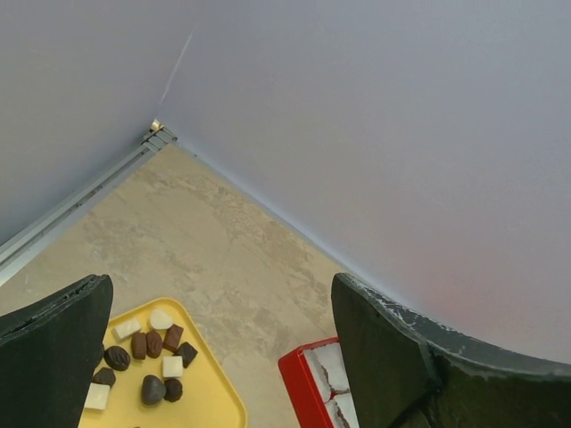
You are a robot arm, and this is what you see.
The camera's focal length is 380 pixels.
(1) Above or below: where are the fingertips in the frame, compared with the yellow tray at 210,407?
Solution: The fingertips appear above the yellow tray at 210,407 in the frame.
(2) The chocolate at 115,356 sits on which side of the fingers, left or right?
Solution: From the hand's current position, the chocolate at 115,356 is to the left.
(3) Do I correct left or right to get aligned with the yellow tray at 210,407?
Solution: Relative to the end effector, the yellow tray at 210,407 falls on the left.
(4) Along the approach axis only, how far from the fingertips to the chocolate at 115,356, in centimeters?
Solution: The forward offset of the chocolate at 115,356 from the gripper's fingertips along the tool axis is 11.5 centimeters.
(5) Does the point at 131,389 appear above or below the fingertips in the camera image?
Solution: The point at 131,389 appears below the fingertips in the camera image.
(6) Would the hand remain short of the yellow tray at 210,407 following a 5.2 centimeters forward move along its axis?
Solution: Yep
